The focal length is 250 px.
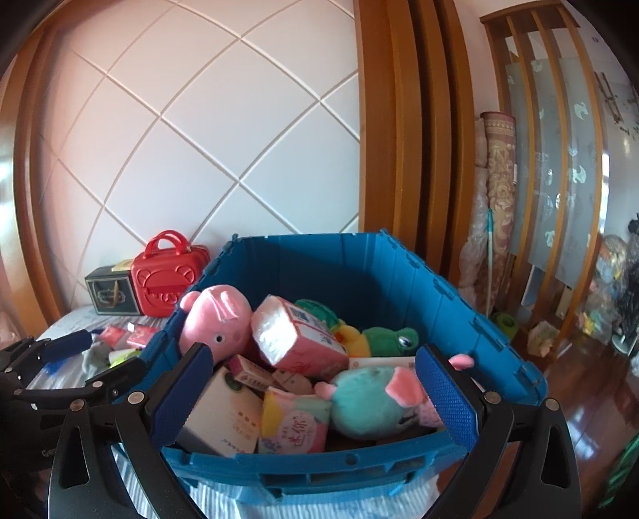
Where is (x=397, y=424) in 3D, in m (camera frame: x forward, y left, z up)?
(0.206, -0.086, -0.155)

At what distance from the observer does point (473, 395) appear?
0.223ft

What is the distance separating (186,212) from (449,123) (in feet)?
3.375

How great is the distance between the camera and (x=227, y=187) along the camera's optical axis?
0.798 m

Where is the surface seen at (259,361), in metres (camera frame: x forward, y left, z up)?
(0.302, 0.071, -0.117)

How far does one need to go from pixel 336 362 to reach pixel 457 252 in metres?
0.858

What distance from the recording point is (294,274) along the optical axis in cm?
66.0

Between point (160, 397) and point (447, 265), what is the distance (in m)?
1.083

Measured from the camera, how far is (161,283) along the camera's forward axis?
0.698 m

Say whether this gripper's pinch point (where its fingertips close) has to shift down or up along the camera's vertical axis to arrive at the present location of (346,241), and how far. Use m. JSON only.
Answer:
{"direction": "up", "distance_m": 0.118}

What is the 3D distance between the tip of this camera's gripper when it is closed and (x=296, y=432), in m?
0.154

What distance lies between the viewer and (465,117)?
0.682 metres

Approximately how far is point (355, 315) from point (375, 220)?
0.348m

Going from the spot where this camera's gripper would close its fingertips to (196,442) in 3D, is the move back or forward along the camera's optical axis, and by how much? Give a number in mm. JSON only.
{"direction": "forward", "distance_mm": 32}

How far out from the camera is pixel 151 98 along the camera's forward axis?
0.586 meters

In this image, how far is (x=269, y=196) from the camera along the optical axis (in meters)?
0.841

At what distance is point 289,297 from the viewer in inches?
26.89

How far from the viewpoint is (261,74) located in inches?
25.58

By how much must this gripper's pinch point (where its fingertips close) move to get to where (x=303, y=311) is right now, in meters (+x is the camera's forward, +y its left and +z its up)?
(0.184, 0.015, -0.013)

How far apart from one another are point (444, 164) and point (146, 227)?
114.7cm

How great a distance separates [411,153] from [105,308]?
130.0 centimetres

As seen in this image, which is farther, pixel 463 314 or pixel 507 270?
pixel 507 270

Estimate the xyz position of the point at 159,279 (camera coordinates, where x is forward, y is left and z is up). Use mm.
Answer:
(692, 508, -22)

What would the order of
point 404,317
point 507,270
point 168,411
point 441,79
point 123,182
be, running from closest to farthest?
1. point 168,411
2. point 404,317
3. point 441,79
4. point 123,182
5. point 507,270

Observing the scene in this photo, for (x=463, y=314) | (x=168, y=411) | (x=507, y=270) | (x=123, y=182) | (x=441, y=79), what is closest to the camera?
(x=168, y=411)

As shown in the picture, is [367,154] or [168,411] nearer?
[168,411]
